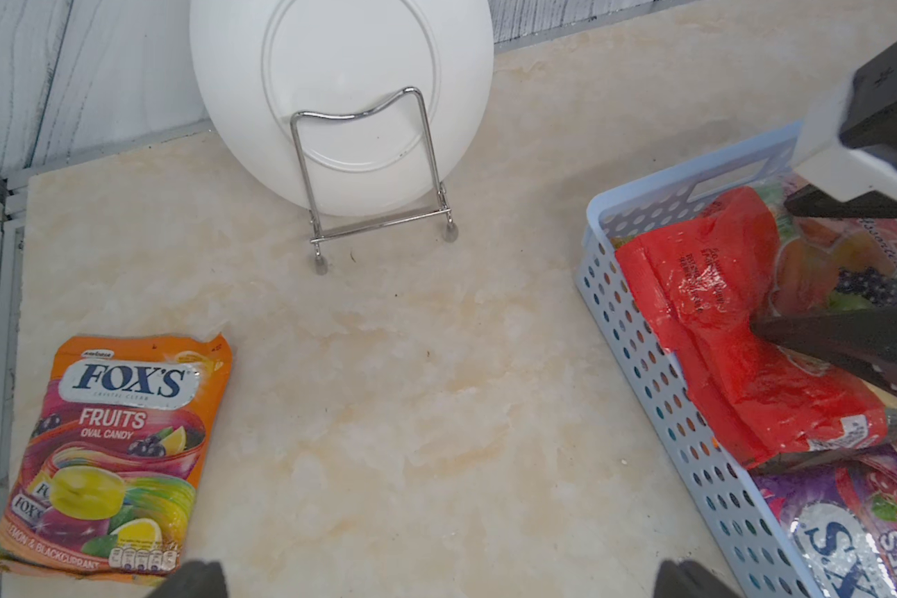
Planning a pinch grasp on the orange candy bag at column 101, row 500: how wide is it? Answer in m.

About 0.120 metres.

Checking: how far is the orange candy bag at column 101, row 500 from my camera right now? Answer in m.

About 0.298 metres.

